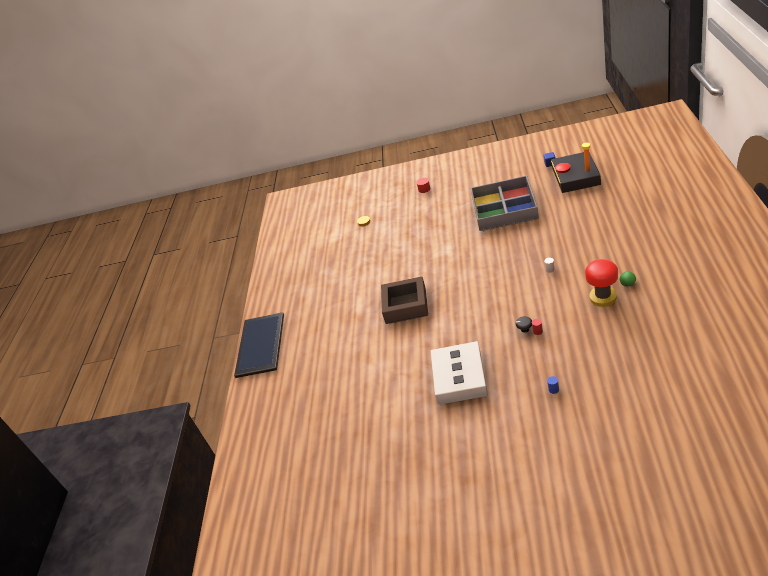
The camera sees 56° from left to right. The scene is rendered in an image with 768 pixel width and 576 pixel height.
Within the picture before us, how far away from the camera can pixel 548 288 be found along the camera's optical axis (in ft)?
4.152

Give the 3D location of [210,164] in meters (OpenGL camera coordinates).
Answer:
(-0.827, 0.589, -3.410)

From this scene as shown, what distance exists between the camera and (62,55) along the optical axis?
305.8cm

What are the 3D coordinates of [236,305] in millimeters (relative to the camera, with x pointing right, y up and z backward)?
(-557, -66, -2700)

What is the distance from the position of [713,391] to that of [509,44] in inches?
93.30

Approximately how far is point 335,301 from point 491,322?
0.318 metres

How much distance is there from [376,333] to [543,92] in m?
2.271

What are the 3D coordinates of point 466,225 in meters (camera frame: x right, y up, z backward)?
(0.169, 0.128, -1.466)

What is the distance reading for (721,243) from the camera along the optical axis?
1.245 metres

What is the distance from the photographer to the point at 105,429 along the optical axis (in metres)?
1.653

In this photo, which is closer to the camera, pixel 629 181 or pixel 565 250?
pixel 565 250

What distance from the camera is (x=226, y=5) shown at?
2940 millimetres

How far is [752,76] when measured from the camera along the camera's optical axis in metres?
1.642

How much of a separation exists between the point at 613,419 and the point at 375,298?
20.06 inches

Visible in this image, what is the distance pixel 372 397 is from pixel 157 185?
103.75 inches

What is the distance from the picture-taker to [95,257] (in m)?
3.230

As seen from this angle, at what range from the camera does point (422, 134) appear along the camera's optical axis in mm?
3332

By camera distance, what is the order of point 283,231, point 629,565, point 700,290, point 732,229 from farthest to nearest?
point 283,231 → point 732,229 → point 700,290 → point 629,565

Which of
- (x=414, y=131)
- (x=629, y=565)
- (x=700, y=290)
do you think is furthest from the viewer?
(x=414, y=131)

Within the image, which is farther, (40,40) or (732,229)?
(40,40)

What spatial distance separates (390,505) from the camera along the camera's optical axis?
1009mm

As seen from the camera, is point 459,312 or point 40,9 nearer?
point 459,312

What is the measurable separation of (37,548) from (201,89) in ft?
7.384
